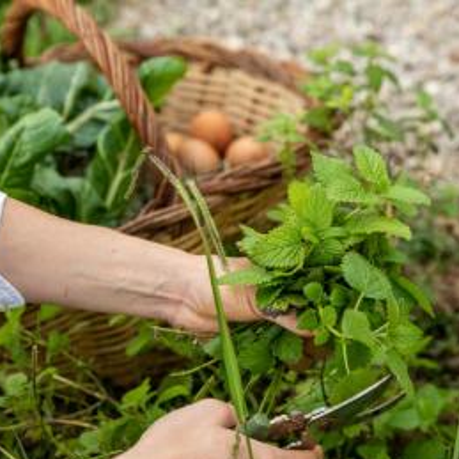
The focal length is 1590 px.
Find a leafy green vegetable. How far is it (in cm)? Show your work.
Location: (339, 268)
Edges: (314, 155), (364, 365)
Apparent span = sqrt((364 - 314)**2 + (365 - 155)**2) = 216 px
Real span ~ 16.2 cm
Distance from the camera = focal length * real span / apparent span = 1590 * 16.2 / 216 = 119.2 cm
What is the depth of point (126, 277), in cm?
128.2
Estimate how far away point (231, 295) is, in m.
1.237
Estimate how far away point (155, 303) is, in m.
1.295
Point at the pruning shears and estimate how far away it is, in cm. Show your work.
Location: (321, 417)
Edges: (245, 433), (401, 394)
Apparent span = sqrt((401 - 245)**2 + (433 - 394)**2) = 161 px
Real span ~ 12.3 cm
Distance from the camera = focal length * real span / apparent span = 1590 * 12.3 / 161 = 121.5 cm
